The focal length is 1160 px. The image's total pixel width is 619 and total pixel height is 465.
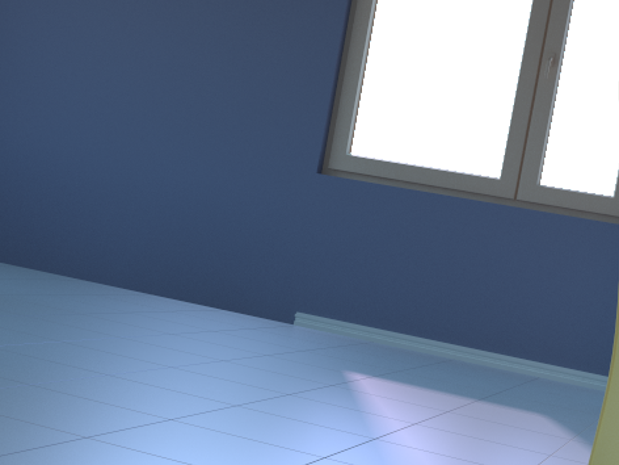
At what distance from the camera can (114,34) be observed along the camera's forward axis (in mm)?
5867

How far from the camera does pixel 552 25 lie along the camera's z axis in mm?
5099

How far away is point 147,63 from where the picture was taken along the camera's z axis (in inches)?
228

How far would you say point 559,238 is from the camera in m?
5.00

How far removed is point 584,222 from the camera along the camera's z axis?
16.3 ft

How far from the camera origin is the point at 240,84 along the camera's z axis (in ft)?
18.4

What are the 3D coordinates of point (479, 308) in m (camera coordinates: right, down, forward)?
(0.75, 0.33, 5.11)

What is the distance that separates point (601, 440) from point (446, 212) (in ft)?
13.6

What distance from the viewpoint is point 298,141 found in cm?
548

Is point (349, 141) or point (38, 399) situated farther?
point (349, 141)

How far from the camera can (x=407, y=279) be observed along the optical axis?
17.2 ft

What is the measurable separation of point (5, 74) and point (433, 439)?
12.6ft

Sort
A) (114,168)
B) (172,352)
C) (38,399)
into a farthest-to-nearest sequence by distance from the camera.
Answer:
(114,168) → (172,352) → (38,399)

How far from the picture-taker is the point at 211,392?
125 inches

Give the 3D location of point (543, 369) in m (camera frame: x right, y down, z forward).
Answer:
(1.02, 0.60, 4.99)

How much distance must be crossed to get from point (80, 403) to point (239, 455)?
0.47 metres

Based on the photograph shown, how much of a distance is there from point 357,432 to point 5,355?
3.30ft

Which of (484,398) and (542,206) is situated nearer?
(484,398)

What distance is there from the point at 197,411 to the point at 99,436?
0.48 meters

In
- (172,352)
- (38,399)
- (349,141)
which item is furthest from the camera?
(349,141)

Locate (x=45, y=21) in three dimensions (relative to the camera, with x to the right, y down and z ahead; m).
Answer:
(-1.32, -1.06, 6.02)

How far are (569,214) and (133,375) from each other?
2.47m

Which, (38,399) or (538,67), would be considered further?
(538,67)
